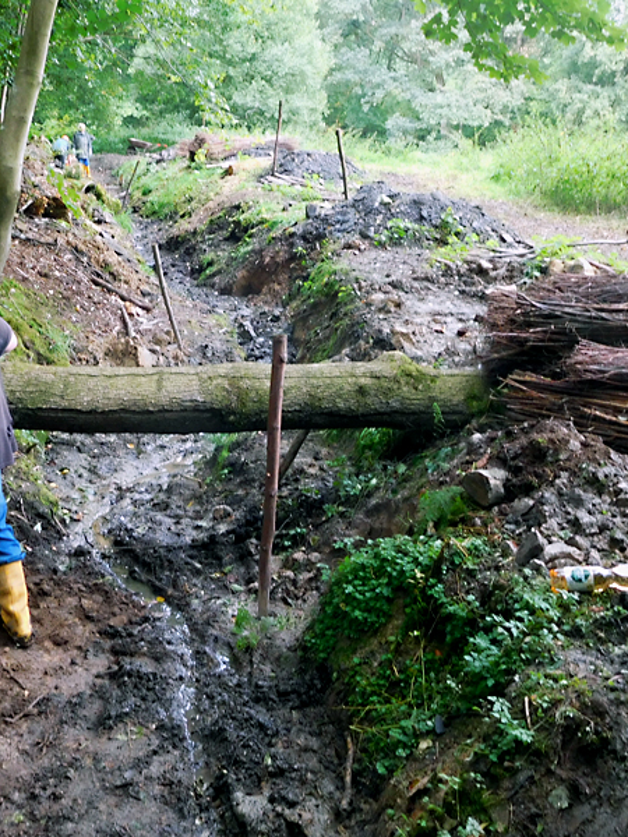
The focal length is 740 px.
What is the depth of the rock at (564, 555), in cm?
362.3
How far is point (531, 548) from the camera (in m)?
3.74
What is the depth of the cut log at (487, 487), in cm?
435.5
